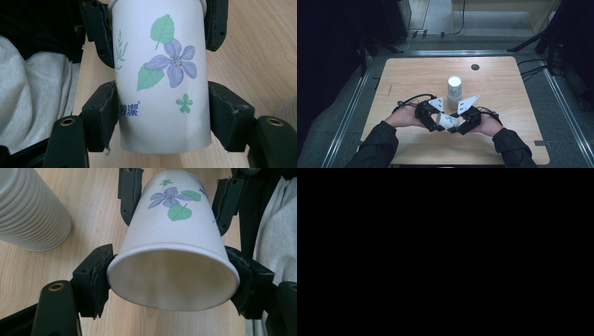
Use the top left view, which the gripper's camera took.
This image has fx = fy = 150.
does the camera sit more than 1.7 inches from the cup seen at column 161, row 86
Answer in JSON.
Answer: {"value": true}
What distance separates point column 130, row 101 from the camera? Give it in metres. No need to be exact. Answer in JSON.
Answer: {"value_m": 0.07}
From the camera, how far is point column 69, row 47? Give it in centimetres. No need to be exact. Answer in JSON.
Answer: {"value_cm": 32}
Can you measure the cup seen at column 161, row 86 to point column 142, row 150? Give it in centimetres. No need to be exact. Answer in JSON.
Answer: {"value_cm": 3}
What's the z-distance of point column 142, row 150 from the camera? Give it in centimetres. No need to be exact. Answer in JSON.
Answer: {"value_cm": 7}
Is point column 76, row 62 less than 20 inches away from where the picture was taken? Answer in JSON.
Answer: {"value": true}
